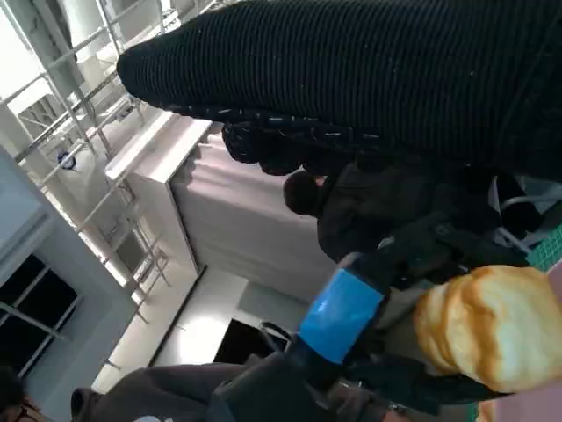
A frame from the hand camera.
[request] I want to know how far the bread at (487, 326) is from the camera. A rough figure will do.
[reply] approximately 0.16 m
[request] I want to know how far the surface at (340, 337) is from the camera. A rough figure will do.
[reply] approximately 0.18 m
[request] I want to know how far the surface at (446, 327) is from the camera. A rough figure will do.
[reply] approximately 0.18 m
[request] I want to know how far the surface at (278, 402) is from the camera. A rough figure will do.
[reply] approximately 0.17 m
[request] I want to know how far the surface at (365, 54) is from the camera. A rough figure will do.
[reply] approximately 0.17 m
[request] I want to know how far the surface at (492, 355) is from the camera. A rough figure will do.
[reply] approximately 0.16 m
